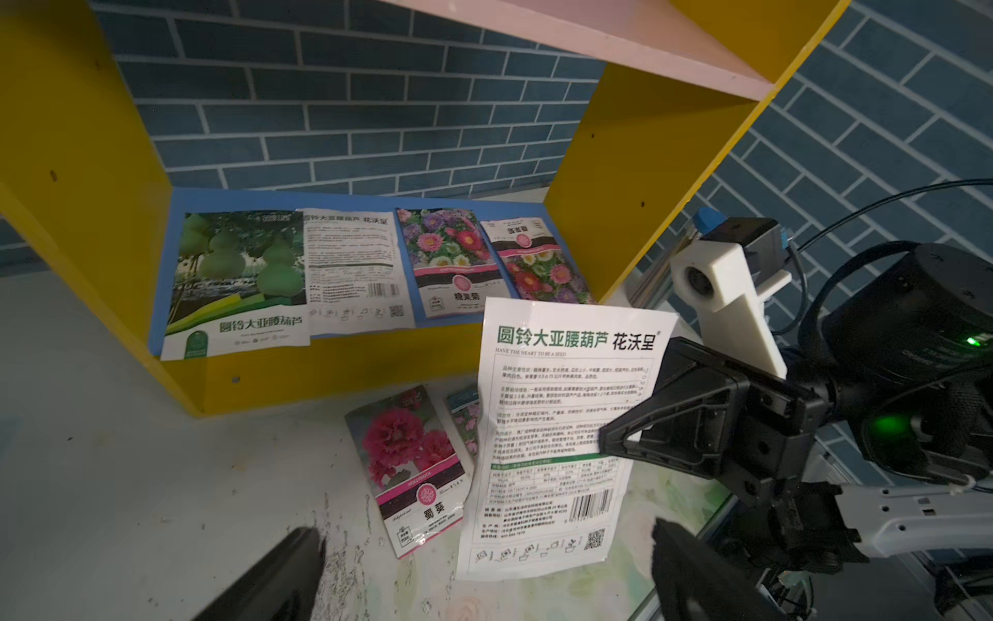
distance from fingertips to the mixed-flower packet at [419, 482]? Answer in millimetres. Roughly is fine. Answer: ~369 mm
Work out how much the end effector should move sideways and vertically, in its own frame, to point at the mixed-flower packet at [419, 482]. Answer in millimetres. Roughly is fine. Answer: 82 mm left; 262 mm down
